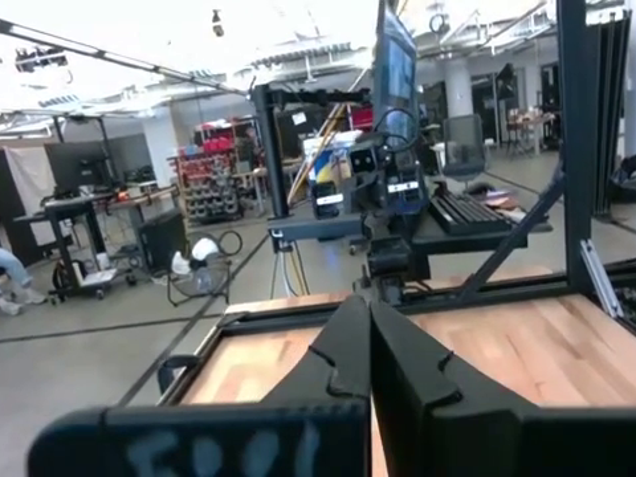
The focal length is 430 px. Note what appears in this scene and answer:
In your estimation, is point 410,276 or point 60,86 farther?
point 60,86

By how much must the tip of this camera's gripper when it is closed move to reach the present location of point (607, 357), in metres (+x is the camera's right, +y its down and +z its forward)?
(0.391, 0.146, 0.471)

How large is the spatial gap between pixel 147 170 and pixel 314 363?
5.47 meters

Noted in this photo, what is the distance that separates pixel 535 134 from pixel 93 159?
4478 mm

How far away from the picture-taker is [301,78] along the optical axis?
4984mm

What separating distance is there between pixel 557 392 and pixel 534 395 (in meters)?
0.03

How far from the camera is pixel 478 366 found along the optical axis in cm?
63.0

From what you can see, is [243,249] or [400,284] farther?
[243,249]

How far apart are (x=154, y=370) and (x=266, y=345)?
2.14m

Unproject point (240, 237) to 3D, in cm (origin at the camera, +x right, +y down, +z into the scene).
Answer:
(-83.2, -0.5, 467.9)

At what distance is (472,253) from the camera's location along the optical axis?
1.12 m

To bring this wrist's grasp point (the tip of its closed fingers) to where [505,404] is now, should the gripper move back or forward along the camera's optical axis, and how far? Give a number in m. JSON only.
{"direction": "back", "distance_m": 0.052}

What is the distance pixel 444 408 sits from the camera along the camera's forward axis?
5.7 cm

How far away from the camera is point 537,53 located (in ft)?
14.78

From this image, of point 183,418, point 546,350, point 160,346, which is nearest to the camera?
point 183,418

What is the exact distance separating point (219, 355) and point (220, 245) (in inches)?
137.48

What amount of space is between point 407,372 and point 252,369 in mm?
696

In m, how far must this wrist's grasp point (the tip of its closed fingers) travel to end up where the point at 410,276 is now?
0.84

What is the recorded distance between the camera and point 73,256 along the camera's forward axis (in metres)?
4.35

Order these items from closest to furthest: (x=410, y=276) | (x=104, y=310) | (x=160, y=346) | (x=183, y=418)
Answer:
1. (x=183, y=418)
2. (x=410, y=276)
3. (x=160, y=346)
4. (x=104, y=310)

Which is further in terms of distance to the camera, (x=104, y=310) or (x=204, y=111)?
(x=204, y=111)

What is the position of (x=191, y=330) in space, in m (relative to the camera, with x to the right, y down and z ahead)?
(-0.889, 0.650, 3.050)

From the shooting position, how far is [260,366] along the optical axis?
0.73 meters

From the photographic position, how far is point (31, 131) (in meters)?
4.80

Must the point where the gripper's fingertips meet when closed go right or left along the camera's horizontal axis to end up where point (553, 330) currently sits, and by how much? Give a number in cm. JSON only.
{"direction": "right", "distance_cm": 36.3}

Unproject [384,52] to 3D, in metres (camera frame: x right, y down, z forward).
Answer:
(0.188, -0.520, 1.196)

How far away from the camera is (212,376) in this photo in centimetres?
73.3
